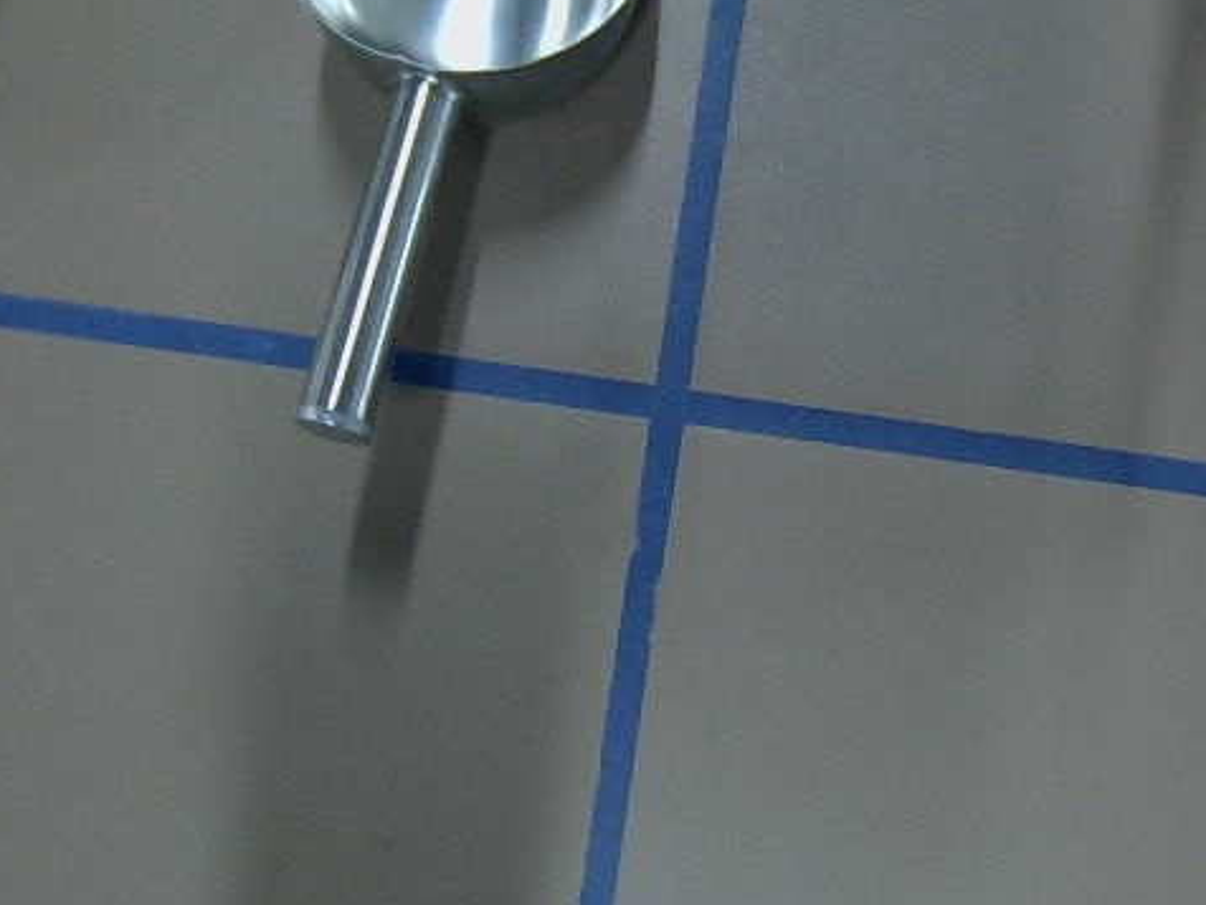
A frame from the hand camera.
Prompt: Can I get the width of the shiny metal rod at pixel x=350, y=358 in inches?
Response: 0.6

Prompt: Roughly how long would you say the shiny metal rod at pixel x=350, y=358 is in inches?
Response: 3.8

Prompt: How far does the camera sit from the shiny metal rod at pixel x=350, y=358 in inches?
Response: 11.3

